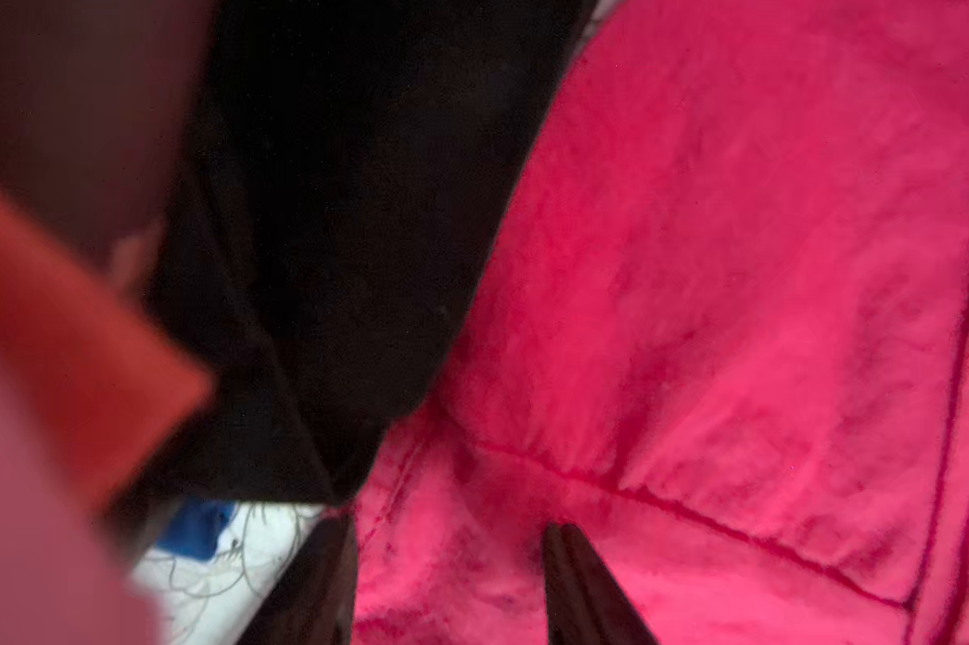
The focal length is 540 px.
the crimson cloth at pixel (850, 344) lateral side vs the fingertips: right
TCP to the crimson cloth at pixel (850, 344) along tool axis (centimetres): 1.6
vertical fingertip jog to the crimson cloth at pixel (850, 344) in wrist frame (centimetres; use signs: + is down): -3.0
